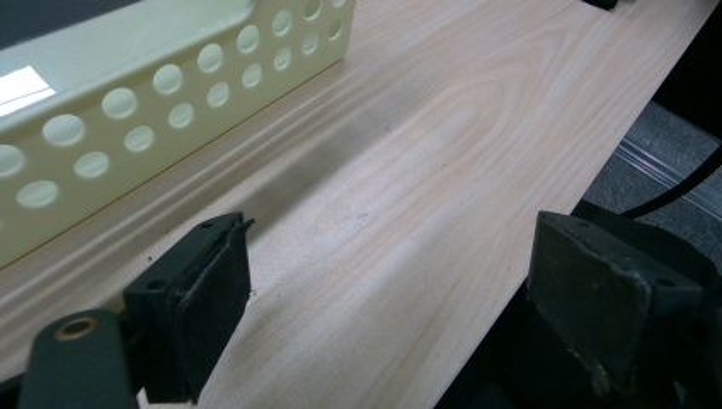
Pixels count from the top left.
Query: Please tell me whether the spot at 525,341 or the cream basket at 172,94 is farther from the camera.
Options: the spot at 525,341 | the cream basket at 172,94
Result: the spot at 525,341
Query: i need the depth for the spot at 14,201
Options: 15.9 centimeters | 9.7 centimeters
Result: 9.7 centimeters
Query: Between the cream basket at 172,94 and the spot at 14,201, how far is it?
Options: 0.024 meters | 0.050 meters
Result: 0.050 meters
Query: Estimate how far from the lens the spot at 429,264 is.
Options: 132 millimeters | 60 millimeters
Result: 132 millimeters
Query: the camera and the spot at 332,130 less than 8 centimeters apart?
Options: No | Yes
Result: No
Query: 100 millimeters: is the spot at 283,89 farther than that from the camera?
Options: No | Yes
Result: Yes
